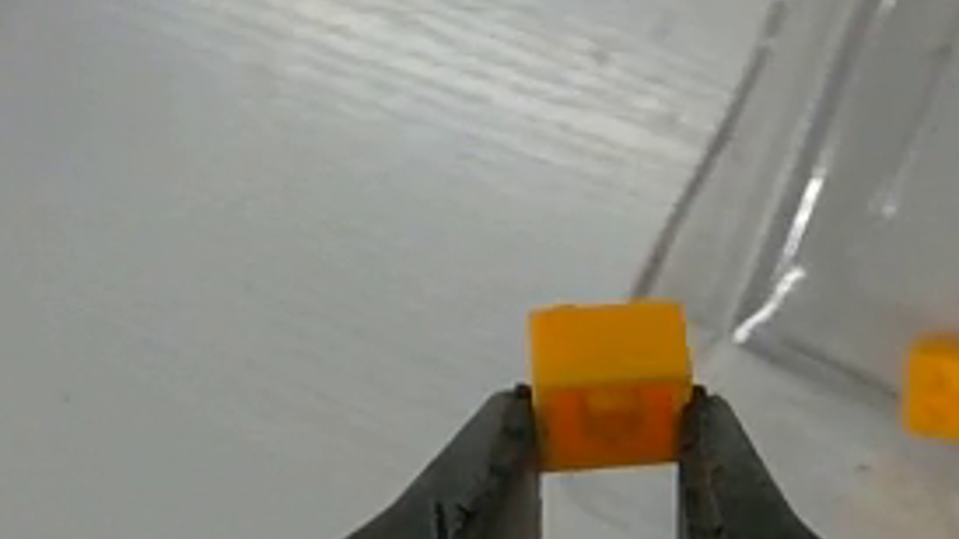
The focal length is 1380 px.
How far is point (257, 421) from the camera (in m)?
0.324
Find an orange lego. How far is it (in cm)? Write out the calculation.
Pixel: (610, 365)
Edges: (533, 391), (690, 378)
Apparent span = √((690 - 533)² + (391 - 378)²) = 158 px
Real span ≈ 1.6 cm
Depth = focal length × real span / apparent span = 1380 × 1.6 / 158 = 14.0 cm
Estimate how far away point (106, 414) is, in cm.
34.1
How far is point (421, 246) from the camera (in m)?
0.292
